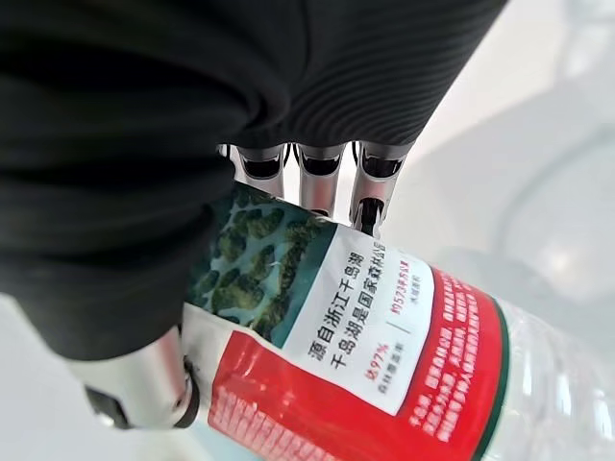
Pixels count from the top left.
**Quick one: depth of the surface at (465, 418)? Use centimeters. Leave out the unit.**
8.3

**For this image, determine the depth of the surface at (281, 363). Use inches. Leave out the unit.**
3.4

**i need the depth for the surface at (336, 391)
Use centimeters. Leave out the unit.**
8.5

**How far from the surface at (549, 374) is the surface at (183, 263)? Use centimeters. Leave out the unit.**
11.4

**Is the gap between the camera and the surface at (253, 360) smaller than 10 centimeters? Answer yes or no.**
yes

